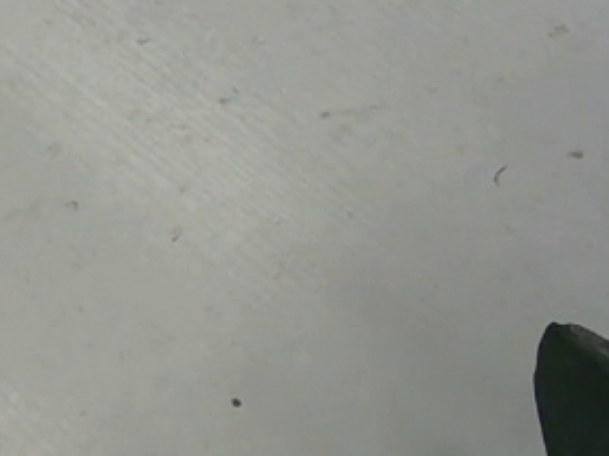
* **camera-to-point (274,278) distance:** 32.6 centimetres
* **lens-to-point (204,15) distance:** 33.5 centimetres
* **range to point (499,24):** 34.0 centimetres
